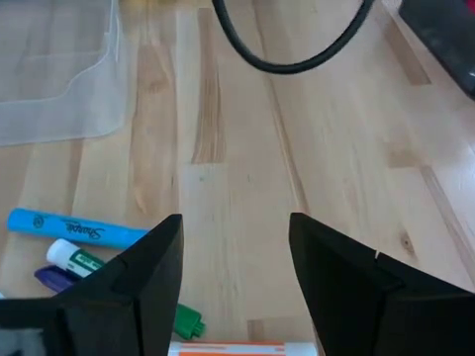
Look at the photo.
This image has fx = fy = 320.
How far in the gripper's pointing direction does the blue marker located at (76, 227) lie beyond the fingertips?
[A] 11.1 cm
[B] 47.9 cm
[C] 23.0 cm
[D] 5.3 cm
A
Which way is the blue marker located at (76, 227) from the gripper, left or right?
[A] left
[B] right
A
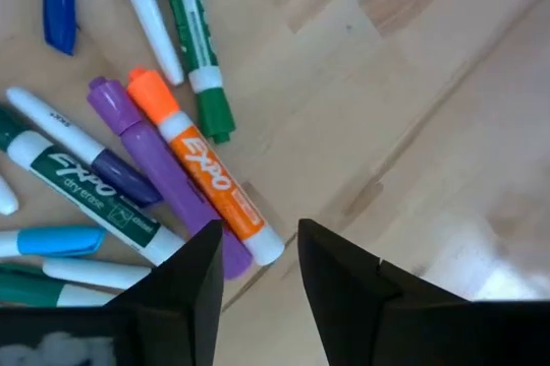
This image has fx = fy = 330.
How far in the gripper's pointing direction does the purple marker located at (157, 178) lie beyond the fingertips?
[A] 5.8 cm
[B] 3.6 cm
A
Which way is the purple marker located at (157, 178) from the gripper, left or right?
[A] right
[B] left
B
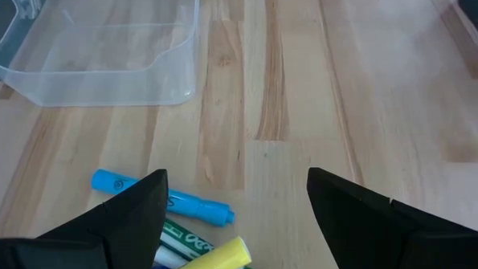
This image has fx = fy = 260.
How far in the gripper's pointing direction does the blue marker located at (194, 206) lie beyond the fingertips?
[A] 7.7 cm
[B] 15.9 cm
A
Which way is the blue marker located at (194, 206) from the gripper, left or right?
[A] right
[B] left
B
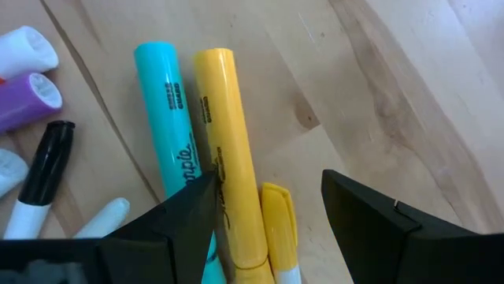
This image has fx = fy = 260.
How far in the gripper's pointing direction does the teal marker located at (167, 118) lie beyond the fingertips?
0.6 cm
Which way is the long yellow marker located at (222, 150) from the gripper, left or right?
[A] left
[B] right
A
